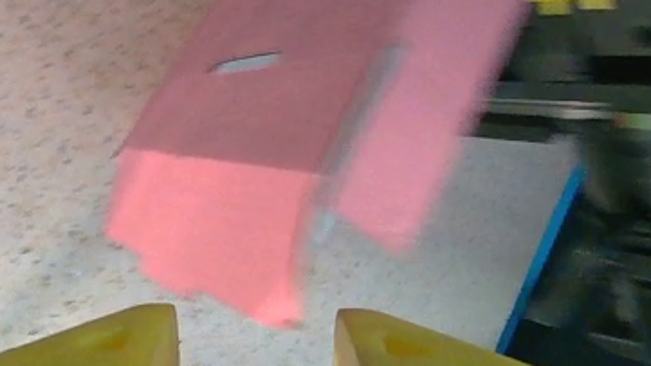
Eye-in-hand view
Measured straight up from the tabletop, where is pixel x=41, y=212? Its height is 0.0 inches.
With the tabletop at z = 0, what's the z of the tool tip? I'd estimate 6.6 inches.
